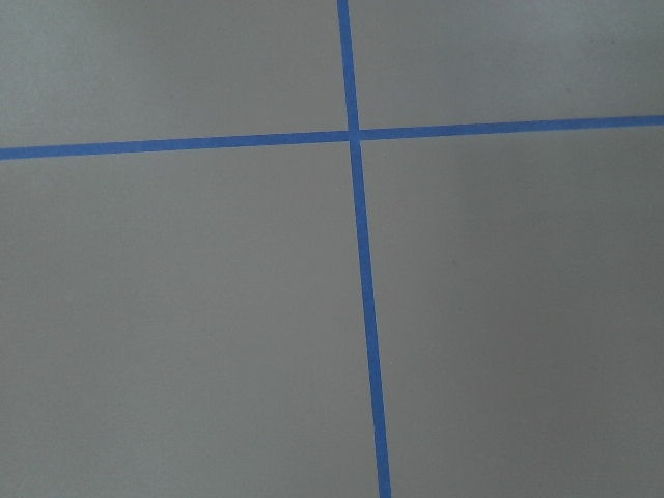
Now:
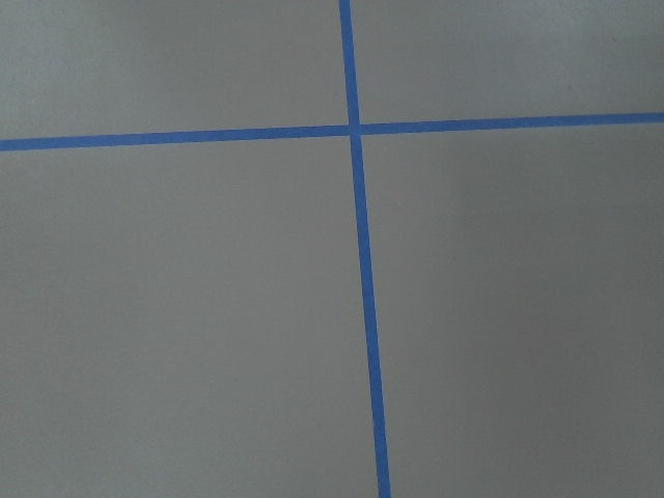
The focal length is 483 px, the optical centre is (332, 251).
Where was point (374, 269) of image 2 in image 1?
[374, 274]
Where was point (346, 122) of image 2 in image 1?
[345, 128]
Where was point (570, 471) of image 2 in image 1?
[571, 474]
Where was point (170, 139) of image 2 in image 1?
[171, 146]
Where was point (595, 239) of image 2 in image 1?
[594, 242]
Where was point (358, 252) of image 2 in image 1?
[358, 257]
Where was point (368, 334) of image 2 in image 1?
[369, 339]
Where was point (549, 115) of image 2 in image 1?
[548, 119]
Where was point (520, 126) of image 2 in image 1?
[519, 130]
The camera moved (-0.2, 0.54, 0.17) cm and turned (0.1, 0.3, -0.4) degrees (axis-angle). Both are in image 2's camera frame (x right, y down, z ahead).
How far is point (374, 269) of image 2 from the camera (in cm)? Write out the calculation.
Same point in image 1: (374, 274)
Lens distortion: small
Without the rotation = (374, 274) rotated by (-0.1, -0.3, 0.4) degrees = (371, 275)
Parallax in y = 275 - 269 = 6 px, too small to triangulate
Depth by eye ≈ 41.7 cm
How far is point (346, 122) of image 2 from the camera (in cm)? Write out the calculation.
Same point in image 1: (345, 128)
Lens distortion: small
Without the rotation = (345, 128) rotated by (-0.1, -0.3, 0.4) degrees = (343, 129)
Parallax in y = 129 - 122 = 7 px, too small to triangulate
Depth by eye ≈ 43.1 cm
